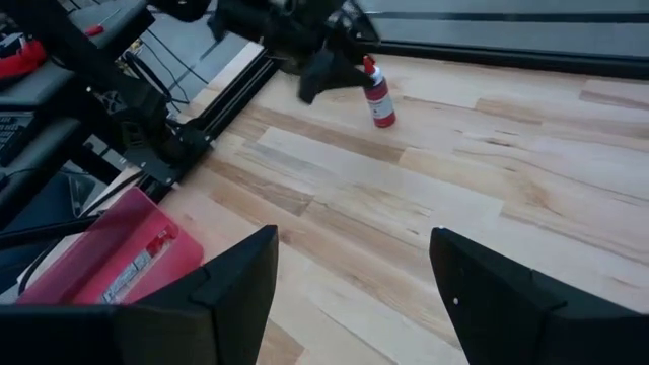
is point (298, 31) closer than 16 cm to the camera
No
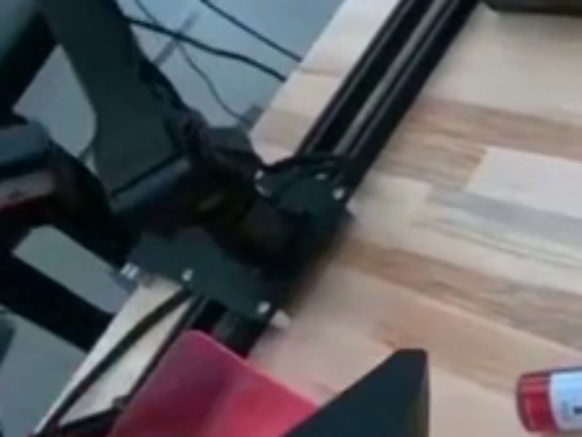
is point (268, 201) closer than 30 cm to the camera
No
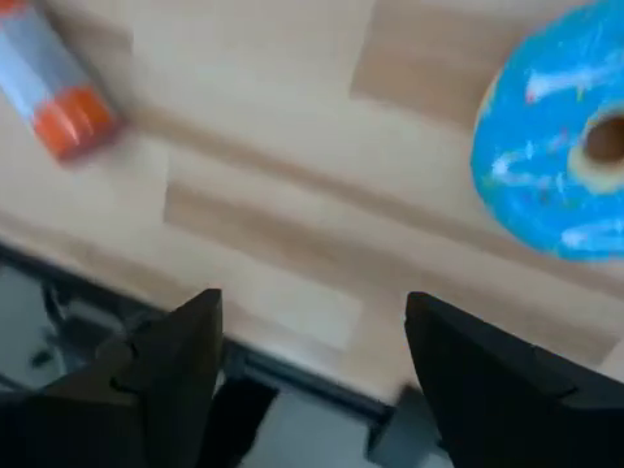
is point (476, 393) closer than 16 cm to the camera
Yes
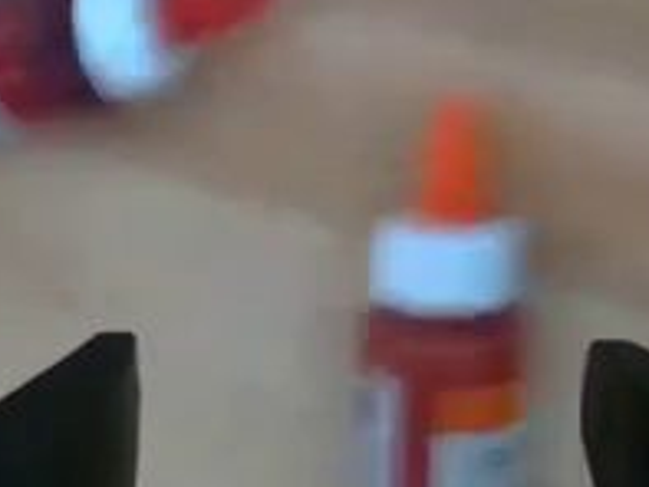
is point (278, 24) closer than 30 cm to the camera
Yes
